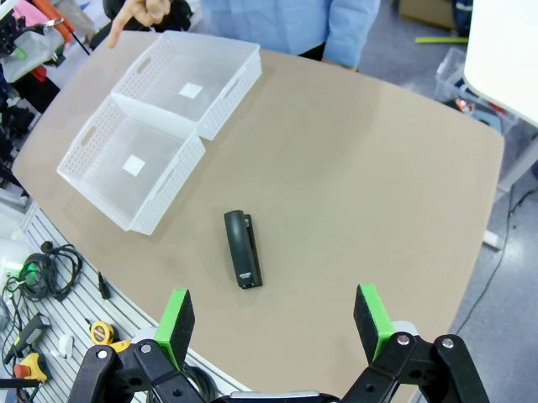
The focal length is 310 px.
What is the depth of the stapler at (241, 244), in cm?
46.3
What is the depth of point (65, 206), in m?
0.61
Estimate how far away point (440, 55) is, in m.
1.62
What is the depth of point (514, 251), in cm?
114.0
